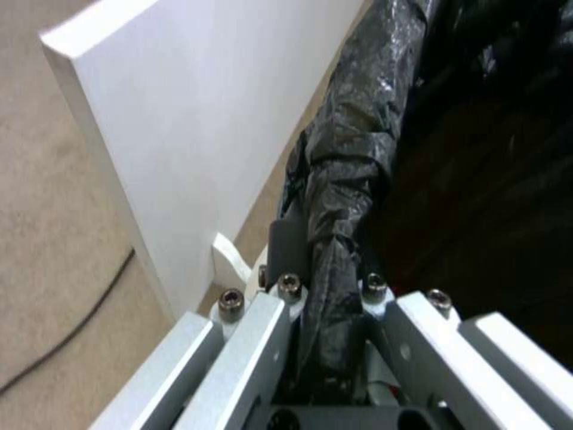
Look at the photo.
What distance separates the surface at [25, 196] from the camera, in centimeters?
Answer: 63.3 cm or so.
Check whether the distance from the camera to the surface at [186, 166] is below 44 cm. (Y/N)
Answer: Y
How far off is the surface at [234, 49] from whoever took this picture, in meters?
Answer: Roughly 0.370 m from the viewpoint.
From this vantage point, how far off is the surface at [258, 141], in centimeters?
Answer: The surface at [258, 141] sits about 55.8 cm away.
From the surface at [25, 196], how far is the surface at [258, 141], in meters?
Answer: It's about 0.529 m.
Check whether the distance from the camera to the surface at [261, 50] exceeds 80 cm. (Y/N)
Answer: N
